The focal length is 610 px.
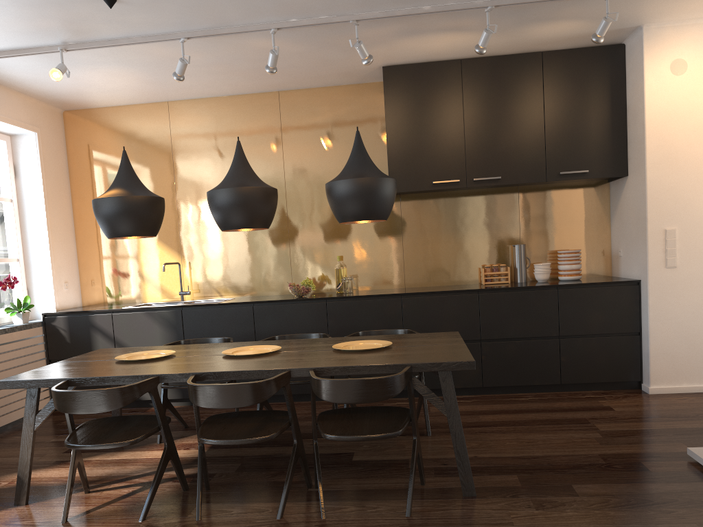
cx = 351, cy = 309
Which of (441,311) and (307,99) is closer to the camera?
(441,311)

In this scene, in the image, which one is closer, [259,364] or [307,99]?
[259,364]

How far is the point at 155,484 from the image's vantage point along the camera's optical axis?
3057mm

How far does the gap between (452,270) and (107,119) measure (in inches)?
142

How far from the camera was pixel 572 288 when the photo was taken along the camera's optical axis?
489cm

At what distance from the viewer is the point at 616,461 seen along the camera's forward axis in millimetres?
3354

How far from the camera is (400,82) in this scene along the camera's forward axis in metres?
5.08

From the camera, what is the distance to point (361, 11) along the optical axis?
3.92m

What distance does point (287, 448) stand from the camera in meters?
3.95

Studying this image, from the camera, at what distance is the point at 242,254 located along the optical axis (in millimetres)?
5833

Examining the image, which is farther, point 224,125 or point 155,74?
point 224,125

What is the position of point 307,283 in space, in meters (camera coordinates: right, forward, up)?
(-0.39, 5.28, 0.22)

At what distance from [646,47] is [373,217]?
2769 millimetres

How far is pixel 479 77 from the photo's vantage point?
501 cm

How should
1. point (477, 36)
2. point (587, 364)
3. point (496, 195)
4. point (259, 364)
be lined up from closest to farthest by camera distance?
point (259, 364)
point (477, 36)
point (587, 364)
point (496, 195)

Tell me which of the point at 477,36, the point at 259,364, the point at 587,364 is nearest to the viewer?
the point at 259,364

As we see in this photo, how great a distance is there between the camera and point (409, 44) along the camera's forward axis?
4.62 metres

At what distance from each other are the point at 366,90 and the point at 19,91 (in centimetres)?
300

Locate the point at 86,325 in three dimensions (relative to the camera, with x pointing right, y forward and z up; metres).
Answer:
(-2.32, 5.31, -0.14)

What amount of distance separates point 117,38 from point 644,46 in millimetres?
3791

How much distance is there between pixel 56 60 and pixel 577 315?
4428mm

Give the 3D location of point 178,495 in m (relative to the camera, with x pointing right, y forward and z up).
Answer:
(-0.93, 3.25, -1.00)

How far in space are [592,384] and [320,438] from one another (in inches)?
92.8
